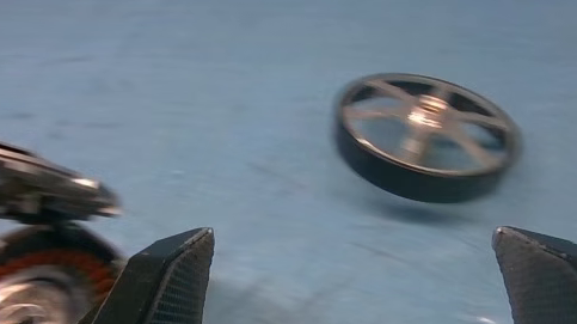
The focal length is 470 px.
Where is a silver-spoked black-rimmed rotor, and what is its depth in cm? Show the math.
Location: (422, 138)
Edge pixels: (337, 119), (515, 159)
Apparent size = √((515 - 337)² + (159 - 119)²) = 182 px
Real size ≈ 9.0 cm
Distance = focal length · real size / apparent size = 470 · 9.0 / 182 = 23.2 cm
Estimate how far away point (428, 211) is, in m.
0.230
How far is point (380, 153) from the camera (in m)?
0.226
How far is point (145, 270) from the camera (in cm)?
7.8
